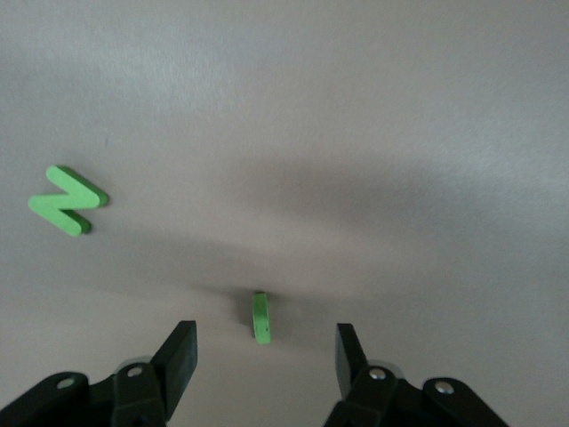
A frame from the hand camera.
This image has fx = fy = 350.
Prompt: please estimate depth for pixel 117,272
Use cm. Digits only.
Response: 20.5

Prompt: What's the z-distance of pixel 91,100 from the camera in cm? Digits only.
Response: 18.2

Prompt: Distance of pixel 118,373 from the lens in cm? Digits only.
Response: 11.2

